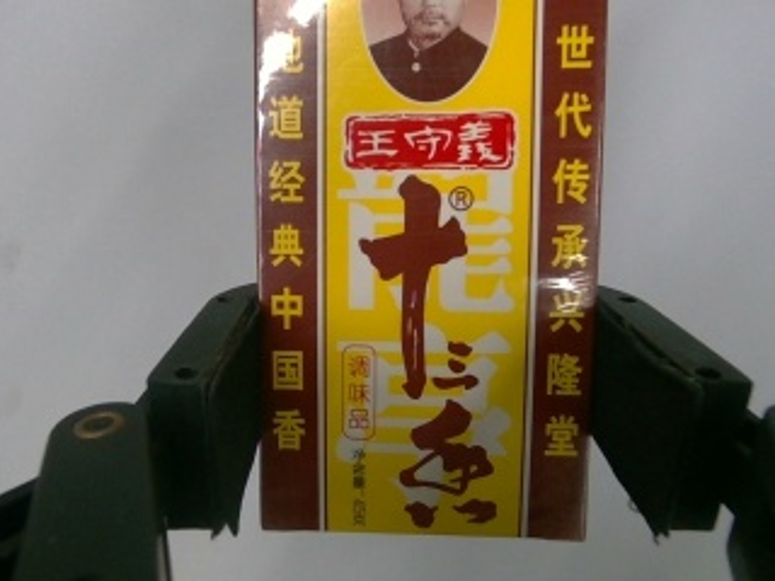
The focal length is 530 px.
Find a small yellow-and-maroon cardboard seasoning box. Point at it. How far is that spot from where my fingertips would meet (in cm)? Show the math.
Where the fingertips would meet: at (411, 320), depth ~ 11.2 cm
Small yellow-and-maroon cardboard seasoning box: at (429, 98), depth ~ 8.1 cm
Ahead = object depth - fingertip depth = 8.1 - 11.2 = -3.1 cm
Right of the fingertips ~ 0.0 cm
Down from the fingertips ~ -3.6 cm
Total distance = sqrt(ahead**2 + right**2 + down**2) = sqrt((-3.1)**2 + 0.0**2 + (-3.6)**2) = 4.8 cm
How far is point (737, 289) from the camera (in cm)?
15.0
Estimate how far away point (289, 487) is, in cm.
8.9
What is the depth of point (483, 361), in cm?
8.5
